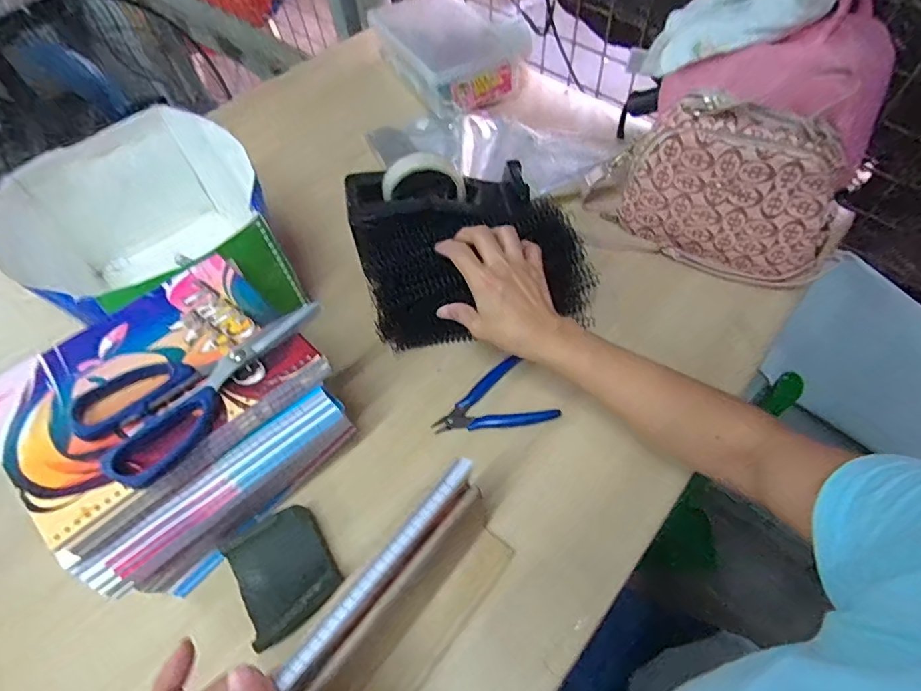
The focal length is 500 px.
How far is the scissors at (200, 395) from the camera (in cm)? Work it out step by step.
Edges: (108, 477), (318, 304)
Physical span across the view: about 19.3 cm
Span in the image = sqrt((318 - 108)^2 + (477 - 304)^2) = 272 px
Depth = focal length * physical span / span in the image = 500 * 19.3 / 272 = 35.5 cm
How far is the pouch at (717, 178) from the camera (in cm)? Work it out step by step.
Edges: (612, 161), (850, 224)
Physical span across the view: about 27.6 cm
Span in the image = sqrt((850 - 612)^2 + (224 - 161)^2) = 246 px
Depth = focal length * physical span / span in the image = 500 * 27.6 / 246 = 56.1 cm
